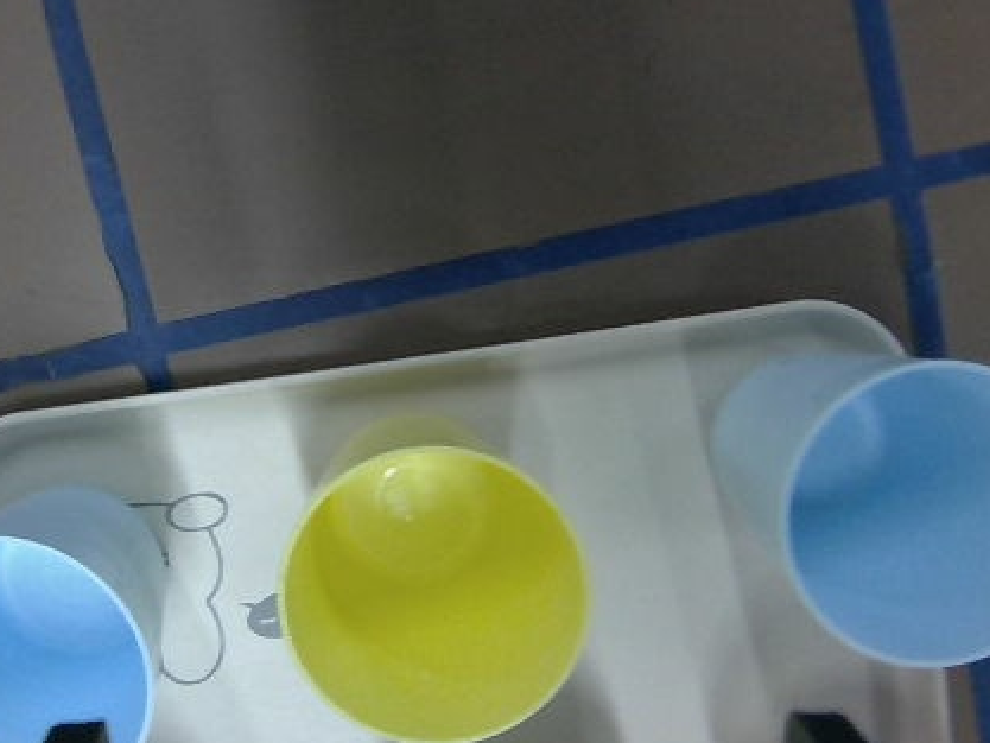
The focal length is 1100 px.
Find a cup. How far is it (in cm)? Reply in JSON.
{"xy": [915, 490], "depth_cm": 31.2}
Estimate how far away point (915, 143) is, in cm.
33.7
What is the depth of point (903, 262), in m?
0.342
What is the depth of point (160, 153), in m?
0.334
